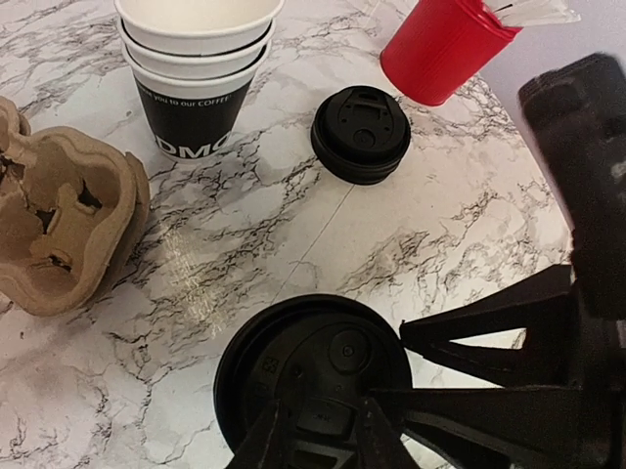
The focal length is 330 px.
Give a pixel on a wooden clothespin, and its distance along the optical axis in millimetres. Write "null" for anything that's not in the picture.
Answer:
null
Locate a pulp cup carrier and estimate the distance from the camera (millimetres). Write "null" for anything that's not in the picture.
Answer:
(x=68, y=225), 179 millimeters
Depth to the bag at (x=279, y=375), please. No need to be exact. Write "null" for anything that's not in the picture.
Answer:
null
Where in the image can you see any lid? Write "null" for anything that's not in the picture.
Answer:
(x=313, y=376)
